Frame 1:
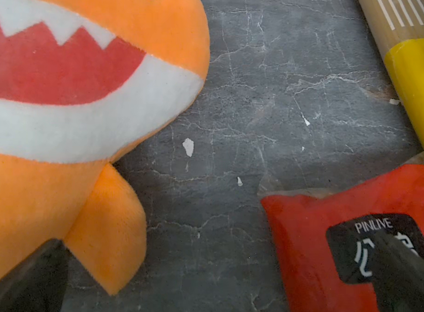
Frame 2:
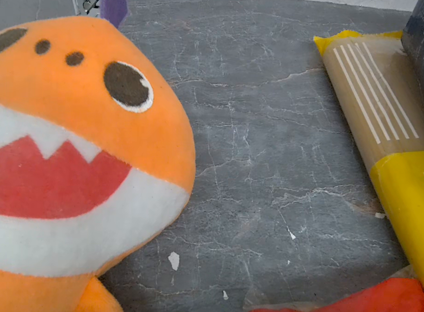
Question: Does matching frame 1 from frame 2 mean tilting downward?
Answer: Yes

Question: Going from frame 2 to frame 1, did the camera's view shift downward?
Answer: Yes

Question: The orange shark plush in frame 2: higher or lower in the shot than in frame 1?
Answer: Lower

